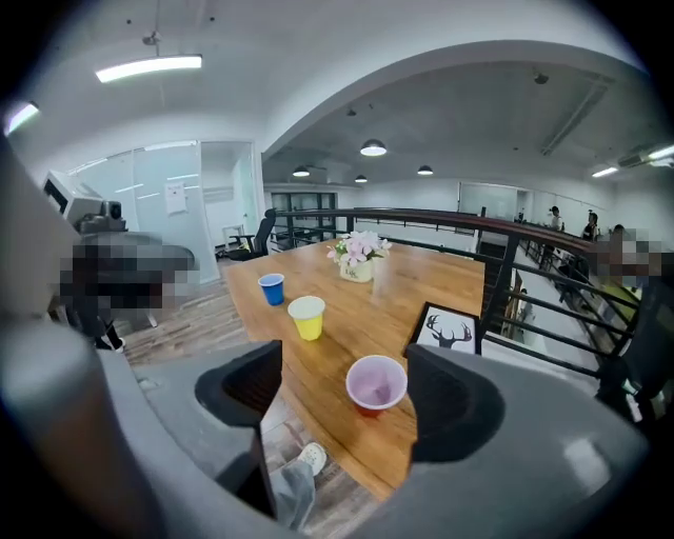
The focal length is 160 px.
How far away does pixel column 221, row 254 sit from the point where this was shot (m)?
3.495 meters.

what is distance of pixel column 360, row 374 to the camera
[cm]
20.3 centimeters.

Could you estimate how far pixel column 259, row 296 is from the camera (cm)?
50.1 centimeters.

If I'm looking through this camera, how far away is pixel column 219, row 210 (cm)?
350.1 centimeters.

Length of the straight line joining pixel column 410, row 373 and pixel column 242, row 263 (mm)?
928 millimeters.

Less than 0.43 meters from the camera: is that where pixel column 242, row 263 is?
No.

